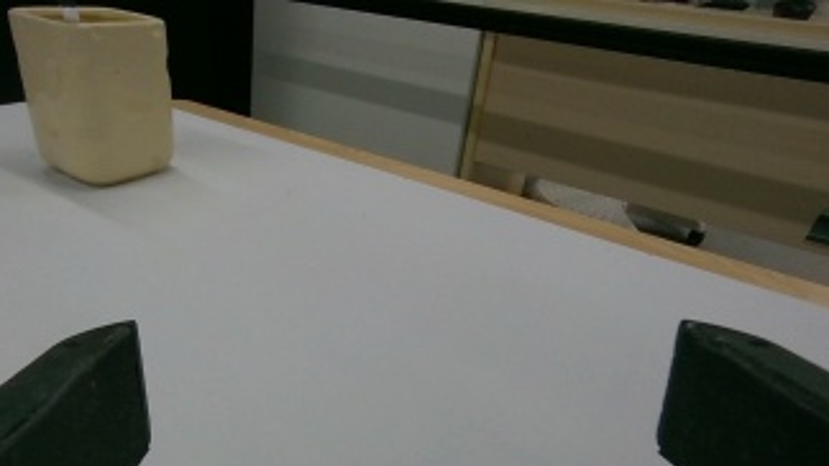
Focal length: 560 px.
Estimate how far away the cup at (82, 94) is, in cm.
38.9
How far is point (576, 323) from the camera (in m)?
0.302
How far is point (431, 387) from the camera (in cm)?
24.6
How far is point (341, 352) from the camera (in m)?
0.262
